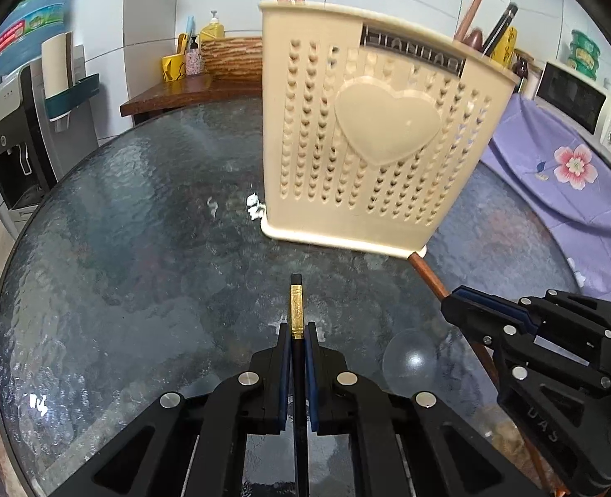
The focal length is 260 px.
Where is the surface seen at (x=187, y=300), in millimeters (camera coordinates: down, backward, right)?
(32, -145, -74)

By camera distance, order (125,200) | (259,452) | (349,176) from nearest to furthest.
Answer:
(259,452)
(349,176)
(125,200)

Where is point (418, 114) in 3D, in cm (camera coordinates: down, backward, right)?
(-7.0, -10.9, 5.8)

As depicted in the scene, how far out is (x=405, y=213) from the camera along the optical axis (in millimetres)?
163

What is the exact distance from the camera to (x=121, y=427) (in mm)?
83

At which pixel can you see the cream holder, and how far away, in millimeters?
(366, 151), 130 millimeters

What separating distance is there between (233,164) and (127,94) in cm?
64.0

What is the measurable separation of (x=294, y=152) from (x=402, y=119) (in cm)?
6.3

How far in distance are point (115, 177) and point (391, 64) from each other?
30.2 cm

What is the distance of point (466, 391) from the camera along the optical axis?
0.395 ft

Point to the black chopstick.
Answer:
[296,300]

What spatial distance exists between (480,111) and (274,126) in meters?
0.114

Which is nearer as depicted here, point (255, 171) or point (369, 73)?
point (369, 73)

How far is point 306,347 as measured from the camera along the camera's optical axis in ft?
0.332

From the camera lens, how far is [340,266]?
0.589 feet

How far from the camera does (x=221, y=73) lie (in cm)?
55.9

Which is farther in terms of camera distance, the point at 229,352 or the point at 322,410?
the point at 229,352

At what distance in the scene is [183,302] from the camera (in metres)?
0.144

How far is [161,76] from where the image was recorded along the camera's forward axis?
0.671 meters
